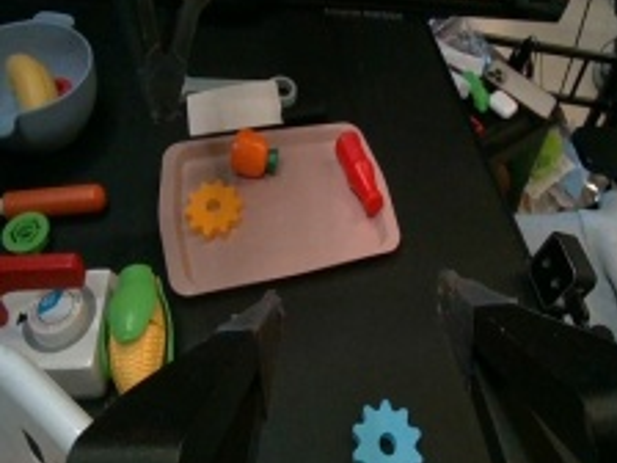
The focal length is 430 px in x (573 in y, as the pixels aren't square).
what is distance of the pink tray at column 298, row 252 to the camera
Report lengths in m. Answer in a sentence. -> The distance from the camera to the pink tray at column 298, row 252 is 0.421 m.
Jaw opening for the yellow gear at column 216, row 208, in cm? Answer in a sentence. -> The real width of the yellow gear at column 216, row 208 is roughly 5.3 cm.
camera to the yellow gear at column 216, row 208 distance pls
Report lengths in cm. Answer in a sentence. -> The yellow gear at column 216, row 208 is at a depth of 43.4 cm.
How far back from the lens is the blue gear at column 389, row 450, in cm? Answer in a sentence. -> The blue gear at column 389, row 450 has a depth from the camera of 33.0 cm.
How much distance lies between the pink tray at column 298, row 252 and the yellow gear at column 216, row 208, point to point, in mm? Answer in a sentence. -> The real-world distance between the pink tray at column 298, row 252 and the yellow gear at column 216, row 208 is approximately 92 mm.
